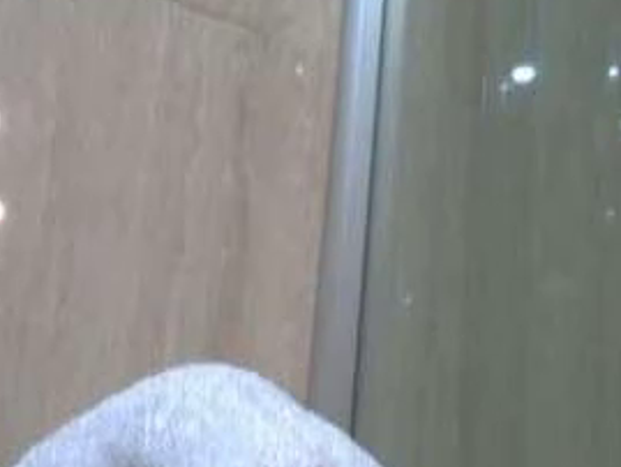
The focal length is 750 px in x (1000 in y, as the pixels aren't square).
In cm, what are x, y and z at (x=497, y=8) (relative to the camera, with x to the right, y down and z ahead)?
(20.3, -18.8, 93.3)

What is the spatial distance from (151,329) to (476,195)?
41.5 centimetres

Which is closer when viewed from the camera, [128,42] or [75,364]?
[75,364]

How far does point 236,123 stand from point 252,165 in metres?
0.034

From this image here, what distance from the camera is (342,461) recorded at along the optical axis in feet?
0.678

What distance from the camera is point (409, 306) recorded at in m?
0.775

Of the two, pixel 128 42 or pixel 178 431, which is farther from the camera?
pixel 128 42

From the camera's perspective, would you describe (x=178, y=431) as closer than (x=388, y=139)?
Yes

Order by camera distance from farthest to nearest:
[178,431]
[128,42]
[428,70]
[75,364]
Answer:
[428,70], [128,42], [75,364], [178,431]

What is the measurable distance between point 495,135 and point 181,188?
39.6 cm

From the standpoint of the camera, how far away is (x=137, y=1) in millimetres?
726

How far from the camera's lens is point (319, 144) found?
775 millimetres

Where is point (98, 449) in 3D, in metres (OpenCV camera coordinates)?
(-0.063, 0.047, 0.212)

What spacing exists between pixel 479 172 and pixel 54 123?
484 mm

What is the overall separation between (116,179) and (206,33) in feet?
0.485

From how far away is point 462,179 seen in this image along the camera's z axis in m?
0.899

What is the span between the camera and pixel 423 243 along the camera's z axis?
0.810m

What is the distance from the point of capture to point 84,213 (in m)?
0.662

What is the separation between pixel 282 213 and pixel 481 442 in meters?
0.288

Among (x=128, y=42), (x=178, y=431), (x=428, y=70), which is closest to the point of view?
(x=178, y=431)

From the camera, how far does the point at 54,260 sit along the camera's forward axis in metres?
0.642

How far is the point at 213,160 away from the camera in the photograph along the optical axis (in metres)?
0.725

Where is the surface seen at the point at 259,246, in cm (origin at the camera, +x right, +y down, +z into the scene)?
(-5.1, 0.8, 72.7)
